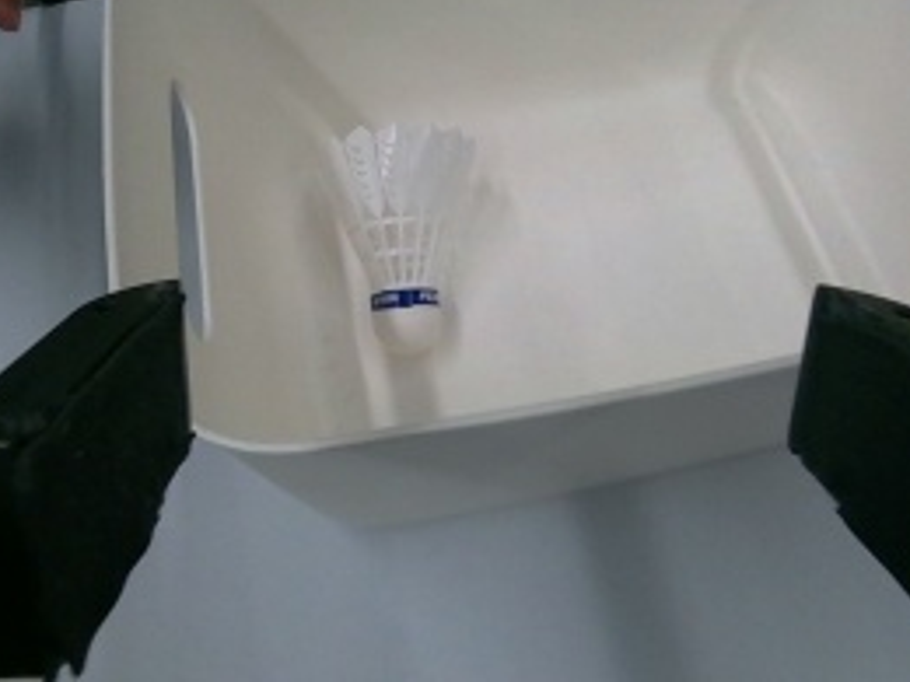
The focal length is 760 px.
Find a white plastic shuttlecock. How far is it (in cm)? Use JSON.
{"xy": [404, 162], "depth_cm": 27.6}
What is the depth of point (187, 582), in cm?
26.6
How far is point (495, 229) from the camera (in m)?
0.317
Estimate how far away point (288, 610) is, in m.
0.260
